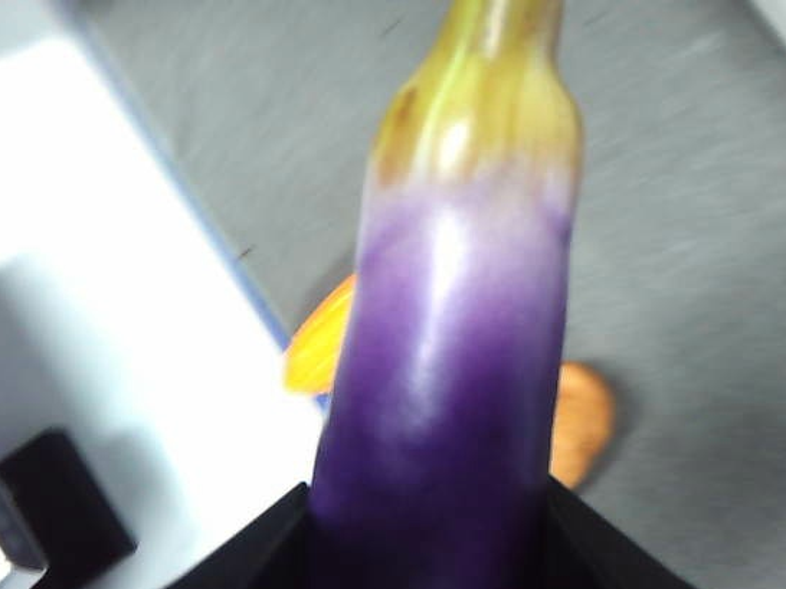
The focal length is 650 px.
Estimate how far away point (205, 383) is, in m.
0.375
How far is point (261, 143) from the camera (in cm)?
39.2
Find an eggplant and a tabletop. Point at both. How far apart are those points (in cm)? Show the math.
Eggplant: pixel (445, 434), depth ≈ 9.1 cm
Tabletop: pixel (726, 288), depth ≈ 36.8 cm
Offset in the image plane ≈ 17.5 cm
Depth offset = 36.8 − 9.1 = 27.7 cm
Straight-line distance = √(offset in the image plane² + depth offset²) = √(17.5² + 27.7²) = 32.8 cm
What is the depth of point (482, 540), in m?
0.092
